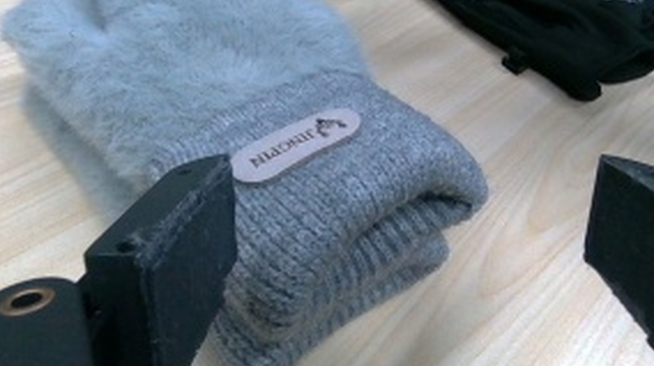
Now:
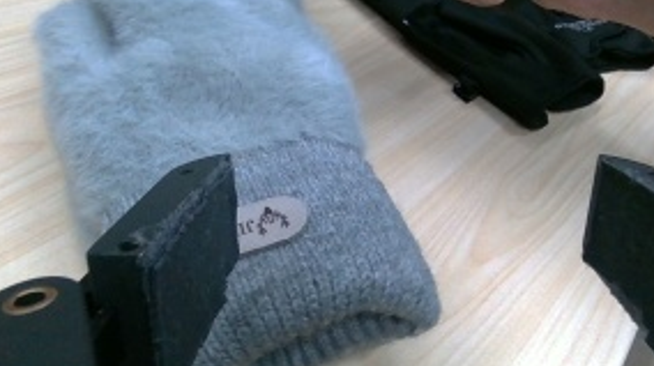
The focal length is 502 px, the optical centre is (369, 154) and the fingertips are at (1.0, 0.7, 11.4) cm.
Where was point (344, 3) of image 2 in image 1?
out of view
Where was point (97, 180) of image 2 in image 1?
[136, 133]
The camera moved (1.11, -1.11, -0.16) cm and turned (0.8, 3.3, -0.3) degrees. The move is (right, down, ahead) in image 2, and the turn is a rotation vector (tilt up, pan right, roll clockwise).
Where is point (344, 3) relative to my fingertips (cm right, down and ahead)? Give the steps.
Same point in image 1: out of view, so can't triangulate
Depth ≈ 35.3 cm
Right of the camera = (x − centre x) × depth ÷ focal length = (344 − 369) × 35.3 ÷ 502 = -1.8 cm
Down from the camera = (y − centre y) × depth ÷ focal length = (3 − 154) × 35.3 ÷ 502 = -10.6 cm
Offset = (right, down, depth) − fingertips = (-1.8, -10.6, 35.3) − (1.0, 0.7, 11.4) = (-2.8, -11.3, 23.9) cm
Is that point where the fingertips would close? no
